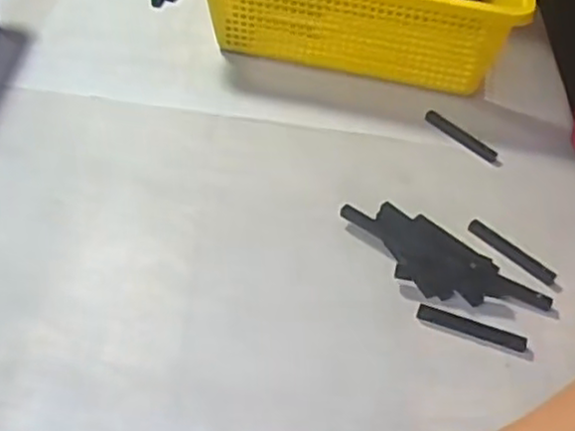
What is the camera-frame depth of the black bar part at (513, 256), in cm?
53.1
